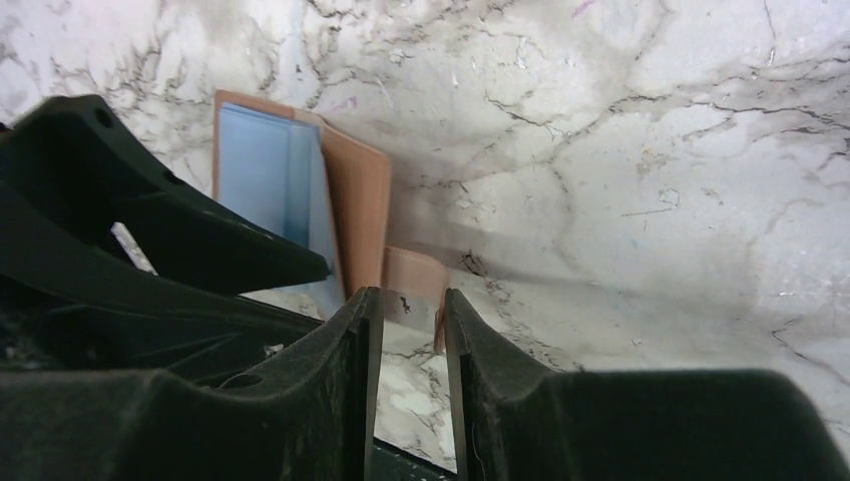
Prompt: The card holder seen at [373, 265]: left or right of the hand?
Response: Left.

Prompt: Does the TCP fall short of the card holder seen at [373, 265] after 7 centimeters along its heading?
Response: Nope.

